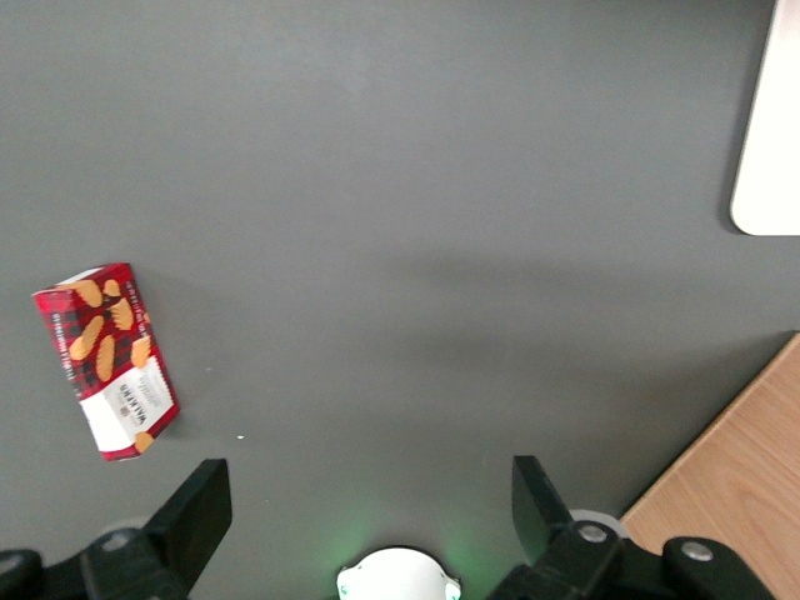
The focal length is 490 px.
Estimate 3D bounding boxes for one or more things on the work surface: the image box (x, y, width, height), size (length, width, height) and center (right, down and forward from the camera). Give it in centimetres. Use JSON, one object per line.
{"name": "red Walkers shortbread box", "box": [34, 262, 146, 198], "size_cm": [20.9, 5.0, 10.5], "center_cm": [-33.2, 6.6, 57.0]}

